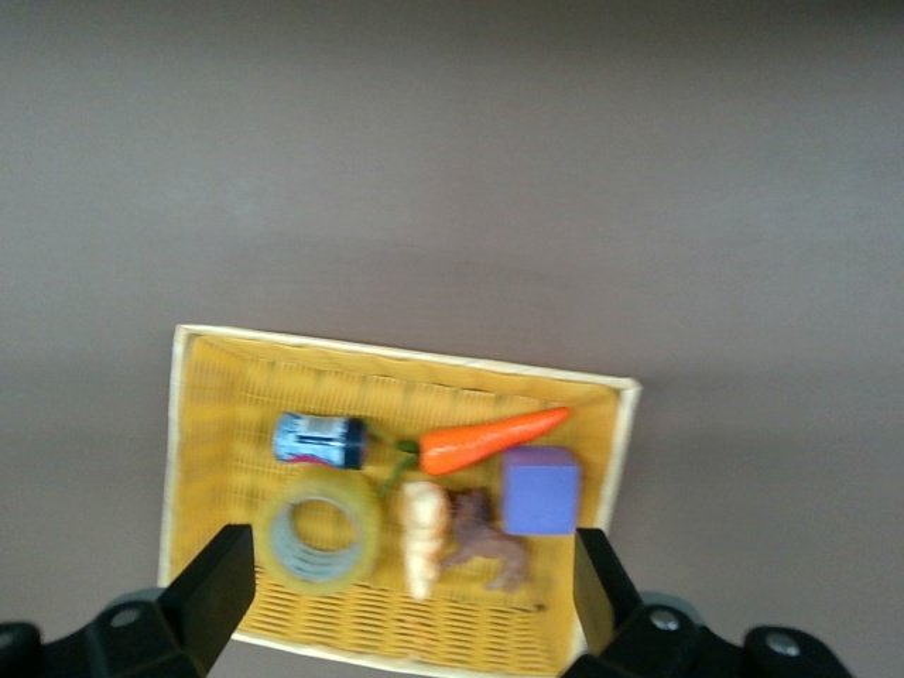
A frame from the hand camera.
Prompt: Would you say the purple block at (x=541, y=473) or the yellow wicker basket at (x=236, y=377) is closer to the gripper's fingertips?
(A) the yellow wicker basket (B) the purple block
Response: B

Prompt: In the picture, would the yellow wicker basket at (x=236, y=377) be moved right or left to get to the toy carrot?
(A) left (B) right
Response: B

Prompt: Does forward motion of 50 centimeters put the gripper's fingertips on the far side of the point level with the toy carrot?
(A) No (B) Yes
Response: B

